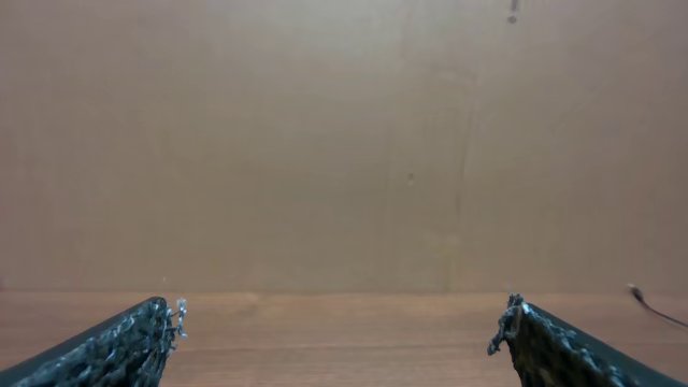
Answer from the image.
- which nearer point (286,226) vs point (132,364): point (132,364)
- point (642,122) depth estimate (inches): 26.7
- point (43,189) depth from viewpoint (inches): 23.3
